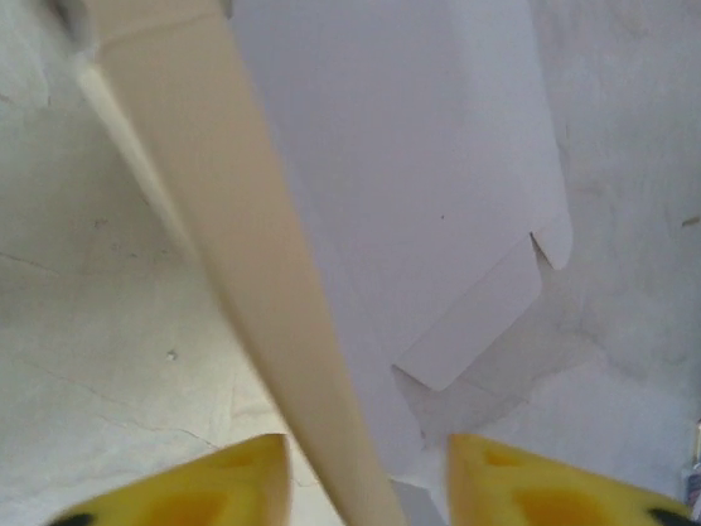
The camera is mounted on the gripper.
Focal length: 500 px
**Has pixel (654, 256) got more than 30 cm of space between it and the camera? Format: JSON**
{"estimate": true}

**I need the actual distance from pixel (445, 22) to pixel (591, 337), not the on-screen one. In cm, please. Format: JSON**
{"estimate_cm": 28.2}

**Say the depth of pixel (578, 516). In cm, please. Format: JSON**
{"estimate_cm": 6.9}

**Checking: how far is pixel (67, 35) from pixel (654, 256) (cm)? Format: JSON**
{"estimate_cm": 48.6}

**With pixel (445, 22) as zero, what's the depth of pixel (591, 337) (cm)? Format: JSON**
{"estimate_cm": 13.4}

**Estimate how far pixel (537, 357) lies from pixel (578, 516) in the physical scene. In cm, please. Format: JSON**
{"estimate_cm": 31.6}

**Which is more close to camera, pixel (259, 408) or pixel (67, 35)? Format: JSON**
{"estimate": "pixel (67, 35)"}

